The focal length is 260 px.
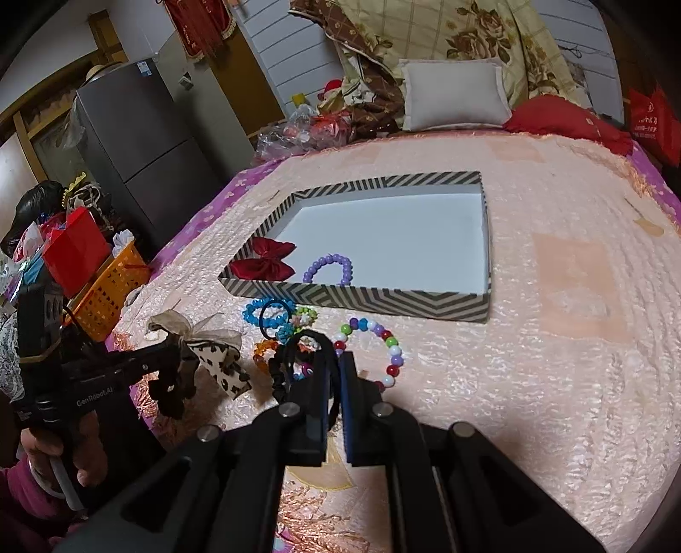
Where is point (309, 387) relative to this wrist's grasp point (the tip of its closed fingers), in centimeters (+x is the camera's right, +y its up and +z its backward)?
(-0.9, -0.1, 3.3)

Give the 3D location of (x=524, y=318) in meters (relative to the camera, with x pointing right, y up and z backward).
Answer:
(0.167, -0.024, -0.176)

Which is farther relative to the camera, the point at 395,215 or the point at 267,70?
the point at 267,70

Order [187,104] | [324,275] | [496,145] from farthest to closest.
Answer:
[187,104] → [496,145] → [324,275]

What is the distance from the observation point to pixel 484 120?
24.03 inches

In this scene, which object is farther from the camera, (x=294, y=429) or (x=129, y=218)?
(x=129, y=218)

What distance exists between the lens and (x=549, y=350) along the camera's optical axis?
14.7cm

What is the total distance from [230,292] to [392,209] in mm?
265

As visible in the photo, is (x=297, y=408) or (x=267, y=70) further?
(x=267, y=70)

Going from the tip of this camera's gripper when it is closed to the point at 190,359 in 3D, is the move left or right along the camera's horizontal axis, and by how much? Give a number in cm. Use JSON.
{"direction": "left", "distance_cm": 12.7}

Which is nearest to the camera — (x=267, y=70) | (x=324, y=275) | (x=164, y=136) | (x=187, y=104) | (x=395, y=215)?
(x=324, y=275)

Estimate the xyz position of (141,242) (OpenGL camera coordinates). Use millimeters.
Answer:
(-1038, 269, -1155)

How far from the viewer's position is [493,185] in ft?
1.048

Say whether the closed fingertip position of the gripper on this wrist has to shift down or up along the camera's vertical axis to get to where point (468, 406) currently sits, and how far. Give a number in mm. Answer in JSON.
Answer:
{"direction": "down", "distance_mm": 46}

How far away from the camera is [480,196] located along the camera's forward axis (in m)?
0.303

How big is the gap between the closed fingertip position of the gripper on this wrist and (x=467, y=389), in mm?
112

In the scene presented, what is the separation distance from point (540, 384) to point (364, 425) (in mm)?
157

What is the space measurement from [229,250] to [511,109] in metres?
1.007

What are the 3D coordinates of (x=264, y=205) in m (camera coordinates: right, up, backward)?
(-0.155, 0.206, -0.593)

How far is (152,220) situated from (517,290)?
1517 millimetres

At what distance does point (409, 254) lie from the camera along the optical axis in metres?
0.282

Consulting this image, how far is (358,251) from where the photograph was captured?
12.55 inches

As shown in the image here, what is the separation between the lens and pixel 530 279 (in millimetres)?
195

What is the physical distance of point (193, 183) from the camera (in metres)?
1.325

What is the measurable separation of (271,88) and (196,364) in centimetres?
147.3

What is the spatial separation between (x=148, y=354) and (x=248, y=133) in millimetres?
1625

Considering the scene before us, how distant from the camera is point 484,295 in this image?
0.168 m
